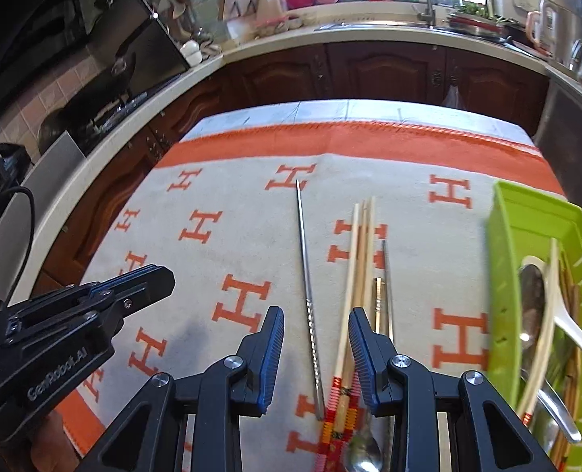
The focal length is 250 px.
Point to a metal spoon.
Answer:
[531, 296]

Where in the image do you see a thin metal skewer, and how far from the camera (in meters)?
[309, 300], 0.183 meters

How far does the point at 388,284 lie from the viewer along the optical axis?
0.17 meters

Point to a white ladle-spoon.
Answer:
[565,321]

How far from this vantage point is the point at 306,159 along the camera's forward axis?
29.4 centimetres

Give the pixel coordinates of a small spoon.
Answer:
(363,455)

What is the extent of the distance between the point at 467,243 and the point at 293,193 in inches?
7.08

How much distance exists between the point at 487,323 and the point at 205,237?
0.28 meters

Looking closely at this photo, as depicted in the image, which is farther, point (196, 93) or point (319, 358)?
point (196, 93)

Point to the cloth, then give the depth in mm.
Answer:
(230, 228), 253 mm

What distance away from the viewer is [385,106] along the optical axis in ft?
1.16

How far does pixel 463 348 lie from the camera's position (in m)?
0.13

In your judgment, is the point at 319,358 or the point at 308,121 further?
the point at 308,121

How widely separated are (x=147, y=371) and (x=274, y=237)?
181 millimetres

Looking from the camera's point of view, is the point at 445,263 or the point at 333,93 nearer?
the point at 445,263

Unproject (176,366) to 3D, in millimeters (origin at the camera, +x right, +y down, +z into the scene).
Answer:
(-102, 109, 176)

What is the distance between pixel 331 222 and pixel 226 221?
112mm

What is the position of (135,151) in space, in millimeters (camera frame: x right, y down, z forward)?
(-377, -209, 486)

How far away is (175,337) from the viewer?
193 mm

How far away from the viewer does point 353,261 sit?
0.19 meters

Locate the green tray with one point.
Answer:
(504,260)

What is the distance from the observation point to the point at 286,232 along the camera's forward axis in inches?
9.08

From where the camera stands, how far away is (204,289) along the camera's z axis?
0.710 ft
